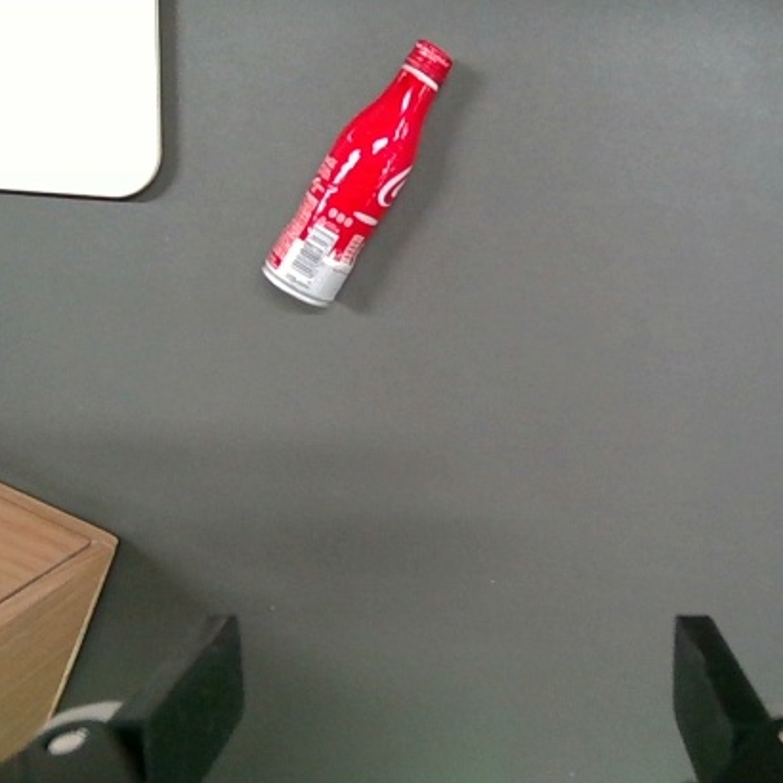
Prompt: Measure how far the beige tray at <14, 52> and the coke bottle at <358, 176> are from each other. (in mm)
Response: About 273 mm, straight-line.

